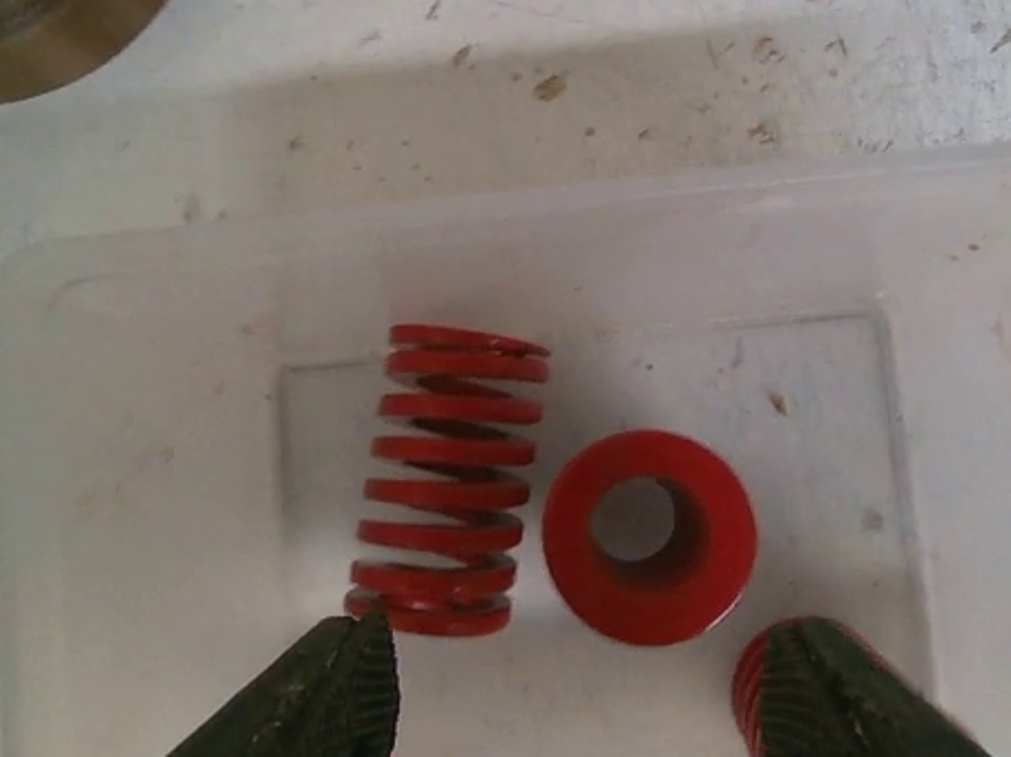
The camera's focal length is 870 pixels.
**Distance of the upright spring from the lens? Don't use digits.**
One hundred eighteen millimetres.

**In the real world, how wide is the upright spring? Don't use digits.**
Twenty-nine millimetres.

